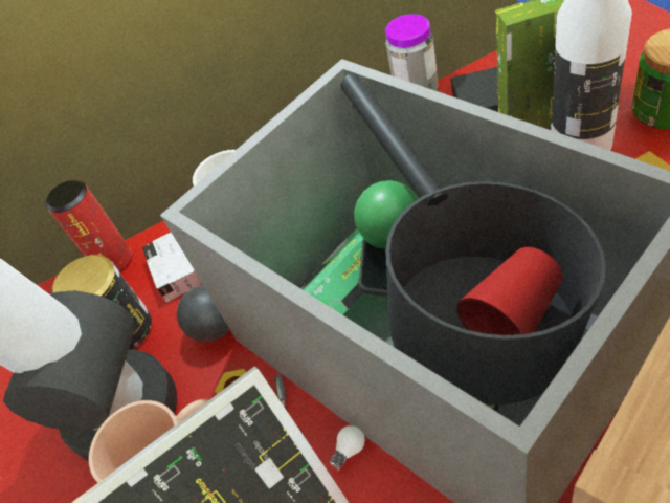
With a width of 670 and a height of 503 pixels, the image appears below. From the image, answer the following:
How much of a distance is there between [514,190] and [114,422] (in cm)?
42.8

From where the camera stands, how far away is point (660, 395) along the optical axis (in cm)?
25.2

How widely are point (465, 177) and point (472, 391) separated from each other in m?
0.24

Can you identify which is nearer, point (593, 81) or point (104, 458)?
point (104, 458)

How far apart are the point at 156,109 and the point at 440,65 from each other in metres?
0.59

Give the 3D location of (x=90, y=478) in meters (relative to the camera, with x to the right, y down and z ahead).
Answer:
(-0.260, 0.241, 0.697)

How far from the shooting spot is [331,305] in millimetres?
678

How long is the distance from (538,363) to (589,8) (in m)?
0.40

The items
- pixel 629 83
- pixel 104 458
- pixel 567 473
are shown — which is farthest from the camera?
pixel 629 83

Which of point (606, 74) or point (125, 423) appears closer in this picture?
point (125, 423)

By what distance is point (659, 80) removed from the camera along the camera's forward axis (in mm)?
786

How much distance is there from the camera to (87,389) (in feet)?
1.97

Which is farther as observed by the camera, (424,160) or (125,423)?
(424,160)

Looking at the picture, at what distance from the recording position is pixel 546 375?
516 millimetres

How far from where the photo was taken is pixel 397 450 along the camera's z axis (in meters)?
0.61

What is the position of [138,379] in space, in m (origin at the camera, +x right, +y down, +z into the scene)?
(-0.212, 0.139, 0.709)

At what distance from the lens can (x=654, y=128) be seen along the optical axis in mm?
843

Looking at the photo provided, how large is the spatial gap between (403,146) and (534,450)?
0.985 ft

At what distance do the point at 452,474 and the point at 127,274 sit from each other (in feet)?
1.73

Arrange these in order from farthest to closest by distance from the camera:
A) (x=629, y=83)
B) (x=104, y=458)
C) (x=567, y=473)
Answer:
(x=629, y=83), (x=104, y=458), (x=567, y=473)

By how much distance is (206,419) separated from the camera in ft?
1.67

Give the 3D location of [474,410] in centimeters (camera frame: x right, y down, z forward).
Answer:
(9.0, 10.2, 42.3)

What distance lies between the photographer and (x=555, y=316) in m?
0.58
